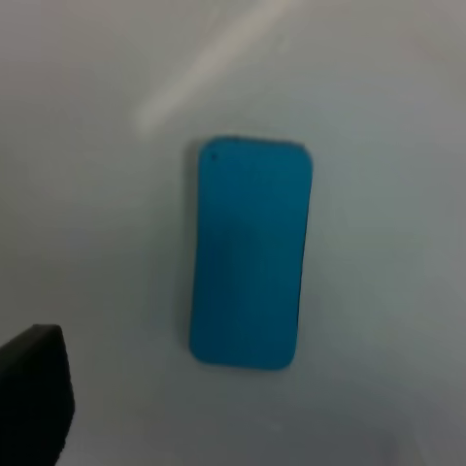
Prompt: So if I just push forward from here, do I pass within 1.9 in of the eraser? Reply YES or NO.
Response: YES

Prompt: The eraser — depth? Reply in plain English.
Response: Around 9.9 in.

